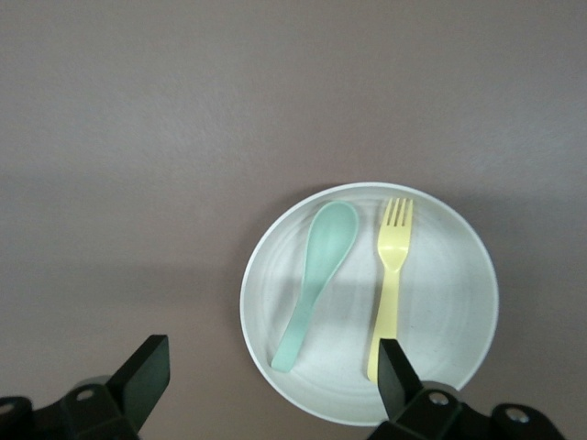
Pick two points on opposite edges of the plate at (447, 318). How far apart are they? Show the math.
Real span ≈ 20.1 cm
Edge pixels: (249, 350), (485, 249)
Apparent span = √((485 − 249)² + (350 − 249)²) = 257 px
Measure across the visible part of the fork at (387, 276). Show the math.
Real span ≈ 15.9 cm
Edge pixels: (373, 381), (399, 198)
Apparent span = √((399 − 373)² + (381 − 198)²) = 185 px
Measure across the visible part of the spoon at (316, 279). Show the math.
Real span ≈ 15.1 cm
Edge pixels: (286, 371), (343, 201)
Apparent span = √((343 − 286)² + (371 − 201)²) = 179 px
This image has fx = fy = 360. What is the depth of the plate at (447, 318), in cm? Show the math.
Distance from the camera = focal length × real span / apparent span = 360 × 20.1 / 257 = 28.2 cm
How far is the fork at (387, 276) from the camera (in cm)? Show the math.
Distance from the camera = focal length × real span / apparent span = 360 × 15.9 / 185 = 30.9 cm
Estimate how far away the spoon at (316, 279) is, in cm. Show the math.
Distance from the camera = focal length × real span / apparent span = 360 × 15.1 / 179 = 30.4 cm
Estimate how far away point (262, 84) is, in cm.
27.8
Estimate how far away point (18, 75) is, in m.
0.28
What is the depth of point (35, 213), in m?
0.30
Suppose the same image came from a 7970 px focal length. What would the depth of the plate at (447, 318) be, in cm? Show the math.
Distance from the camera = focal length × real span / apparent span = 7970 × 20.1 / 257 = 623.3 cm
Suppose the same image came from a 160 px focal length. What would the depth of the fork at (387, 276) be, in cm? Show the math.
Distance from the camera = focal length × real span / apparent span = 160 × 15.9 / 185 = 13.8 cm
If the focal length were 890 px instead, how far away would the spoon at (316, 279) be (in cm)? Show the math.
Distance from the camera = focal length × real span / apparent span = 890 × 15.1 / 179 = 75.1 cm
